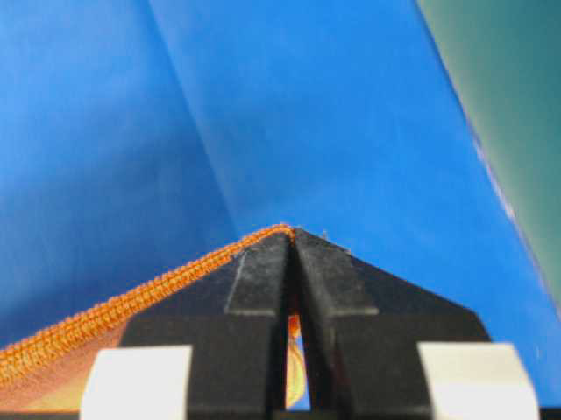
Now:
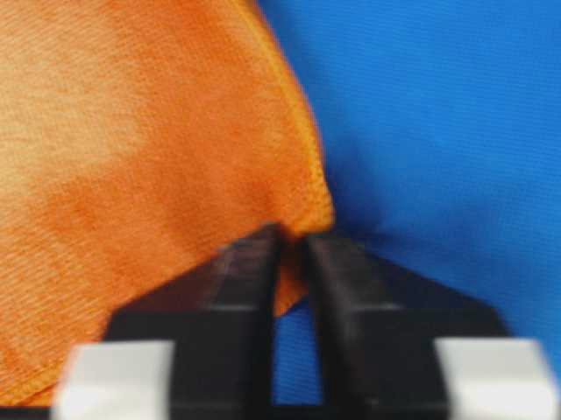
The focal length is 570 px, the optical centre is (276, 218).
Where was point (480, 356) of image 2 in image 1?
on the gripper
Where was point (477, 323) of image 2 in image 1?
on the gripper
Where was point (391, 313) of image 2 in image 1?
on the gripper
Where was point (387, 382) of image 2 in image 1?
on the gripper
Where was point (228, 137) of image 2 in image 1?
hidden
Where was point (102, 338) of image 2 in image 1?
on the gripper
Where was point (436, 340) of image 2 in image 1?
on the gripper
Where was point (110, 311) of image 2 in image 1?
on the gripper
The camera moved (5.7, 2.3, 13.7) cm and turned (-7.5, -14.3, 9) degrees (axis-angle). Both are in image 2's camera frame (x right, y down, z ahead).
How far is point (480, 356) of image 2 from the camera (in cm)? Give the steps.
In image 1: it moves with the camera, so can't triangulate
Estimated depth: about 8.0 cm
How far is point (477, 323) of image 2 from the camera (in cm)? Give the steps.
In image 1: it moves with the camera, so can't triangulate
Estimated depth: about 8.7 cm
